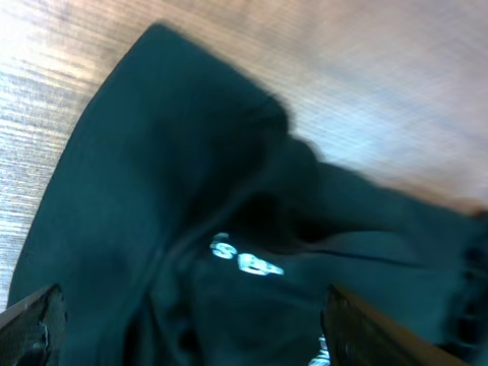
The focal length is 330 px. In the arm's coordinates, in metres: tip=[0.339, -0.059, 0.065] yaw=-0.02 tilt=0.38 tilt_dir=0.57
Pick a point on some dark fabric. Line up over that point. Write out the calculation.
Dark fabric: at (186, 168)
Where the gripper would land: (147, 217)
Error right in the image ≈ 0.021 m
Error up in the image ≈ 0.023 m
Image right, in the arm's axes = (cos(yaw), sin(yaw)) = (cos(-0.02), sin(-0.02)) = (1.000, -0.020)
Image up, in the arm's axes = (-sin(yaw), cos(yaw)) = (0.020, 1.000)
Move = error right · image right + error up · image up = 0.021 · (1.000, -0.020) + 0.023 · (0.020, 1.000) = (0.021, 0.023) m
Target = tip + move = (0.339, -0.059) + (0.021, 0.023) = (0.360, -0.036) m
Distance to move = √(0.021² + 0.023²) = 0.031 m
Lined up before the move (within 0.02 m)? 0.031 ≥ 0.02, so no
